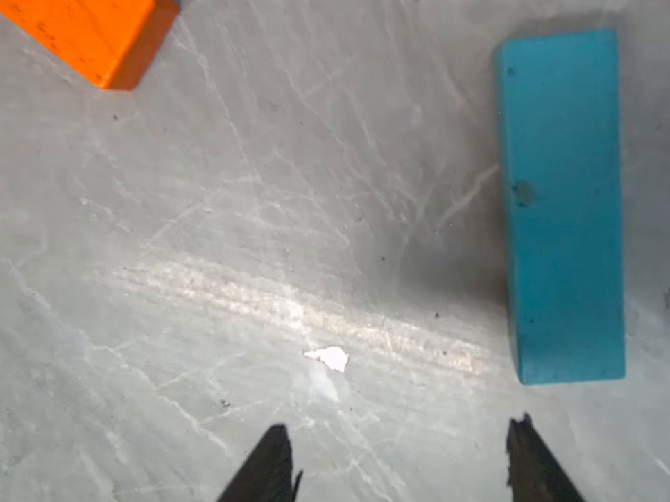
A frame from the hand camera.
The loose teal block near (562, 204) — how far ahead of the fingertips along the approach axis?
4.7 cm ahead.

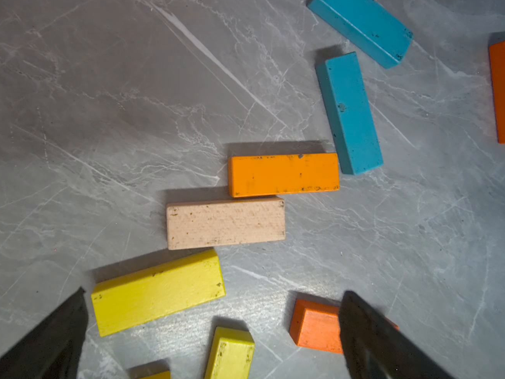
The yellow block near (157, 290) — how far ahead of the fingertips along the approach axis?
5.9 cm ahead.

